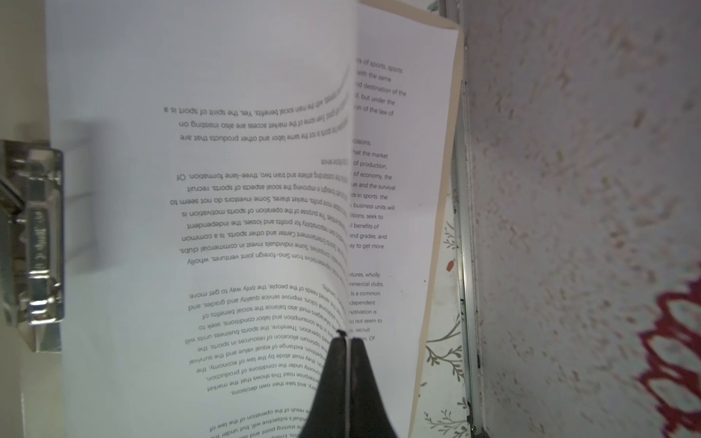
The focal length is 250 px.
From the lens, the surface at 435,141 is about 17.4 cm away.
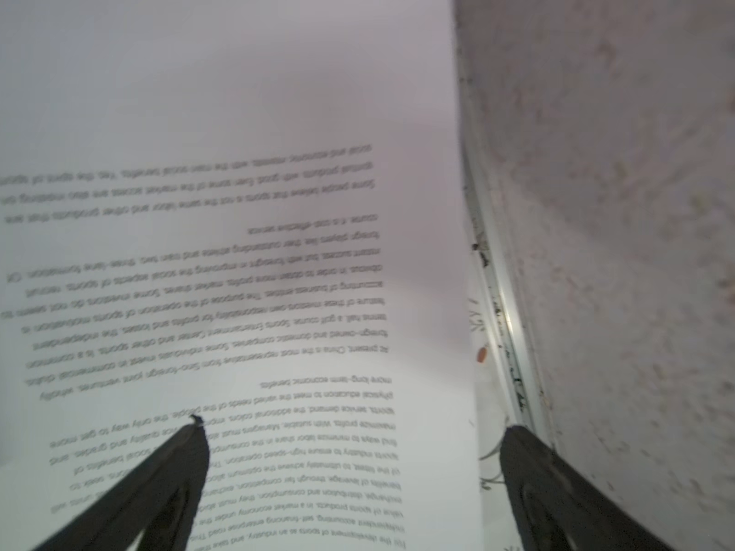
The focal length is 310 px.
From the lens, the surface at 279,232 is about 13.4 cm away.
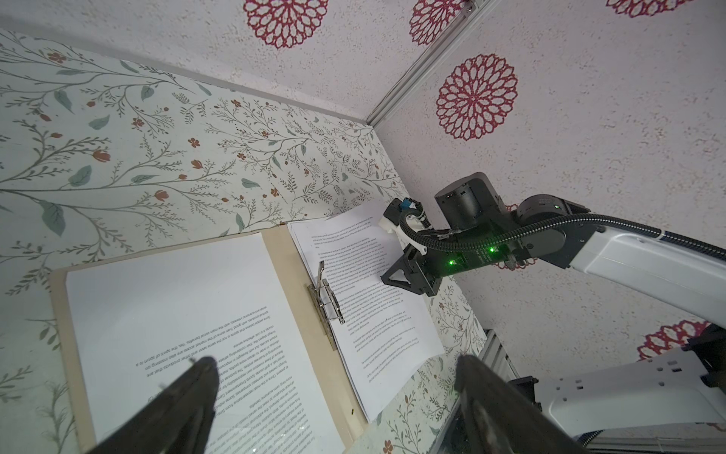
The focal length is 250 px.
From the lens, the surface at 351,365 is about 39.1 cm away.
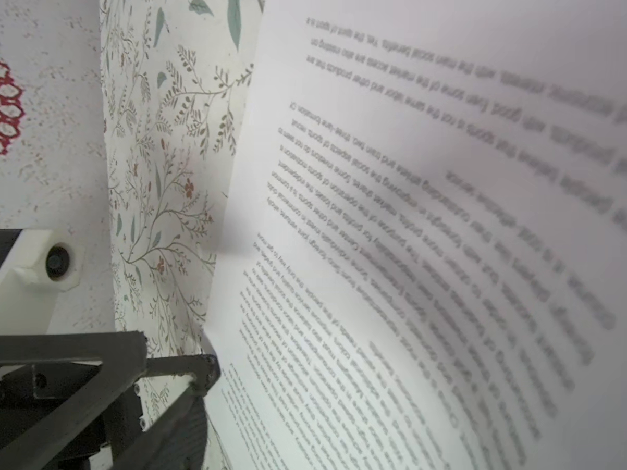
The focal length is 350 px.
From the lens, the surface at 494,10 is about 8.4 cm away.
